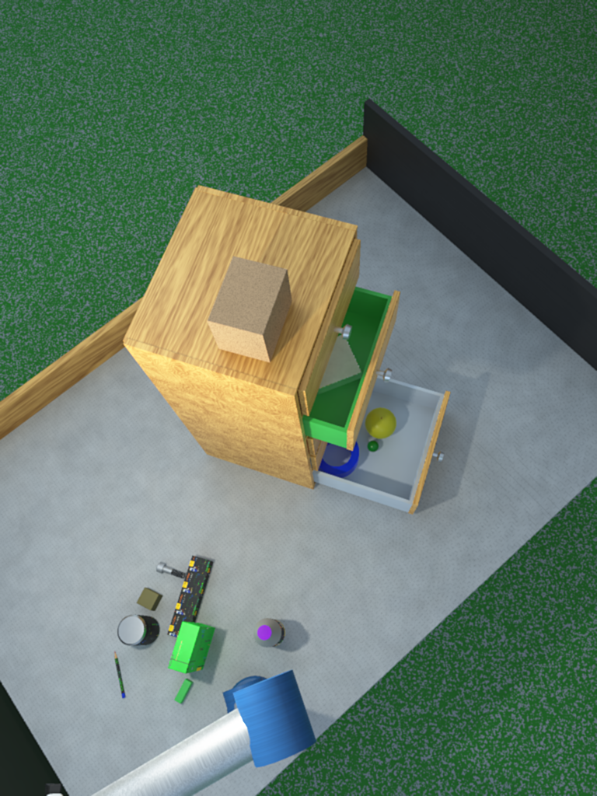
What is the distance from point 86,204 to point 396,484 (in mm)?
1986

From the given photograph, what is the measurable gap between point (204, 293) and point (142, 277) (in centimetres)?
170.7

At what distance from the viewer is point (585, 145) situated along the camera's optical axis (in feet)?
9.077

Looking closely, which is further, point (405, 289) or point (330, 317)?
point (405, 289)

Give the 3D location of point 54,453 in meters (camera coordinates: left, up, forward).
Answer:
(0.652, -0.149, 1.733)

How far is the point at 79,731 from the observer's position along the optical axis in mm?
1495

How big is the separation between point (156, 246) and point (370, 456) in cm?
154.7

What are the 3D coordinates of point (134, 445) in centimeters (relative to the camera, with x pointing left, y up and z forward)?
(43.6, -12.5, 172.7)

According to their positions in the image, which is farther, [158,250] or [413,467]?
[158,250]

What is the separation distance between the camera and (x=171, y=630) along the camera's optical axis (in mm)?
1524

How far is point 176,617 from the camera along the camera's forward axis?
1.533 metres

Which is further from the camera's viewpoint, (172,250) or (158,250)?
(158,250)

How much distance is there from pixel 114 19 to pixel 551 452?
2.985 metres

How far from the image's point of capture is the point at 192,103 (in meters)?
2.989

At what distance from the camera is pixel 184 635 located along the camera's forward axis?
4.535ft

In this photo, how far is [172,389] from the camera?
1216 millimetres

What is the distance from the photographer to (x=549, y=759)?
199.6 centimetres
